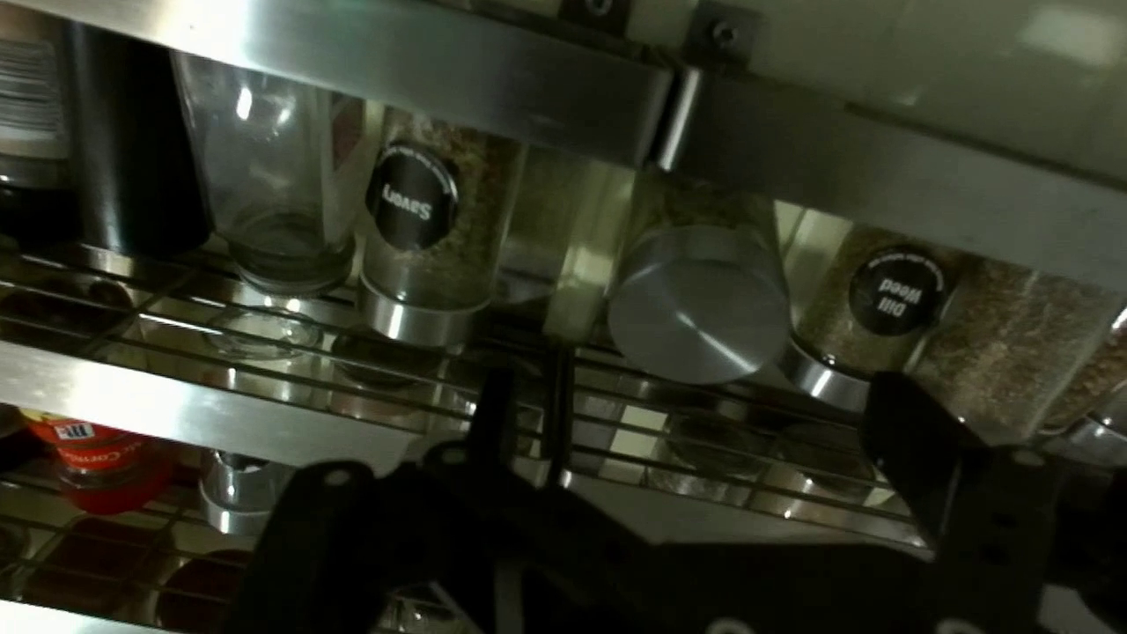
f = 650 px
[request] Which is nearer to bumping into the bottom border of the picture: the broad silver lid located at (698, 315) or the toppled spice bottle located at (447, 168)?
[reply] the broad silver lid
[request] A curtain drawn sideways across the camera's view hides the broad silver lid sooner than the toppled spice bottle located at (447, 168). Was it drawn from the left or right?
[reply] right
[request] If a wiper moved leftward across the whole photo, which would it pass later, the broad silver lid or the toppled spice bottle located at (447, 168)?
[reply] the toppled spice bottle
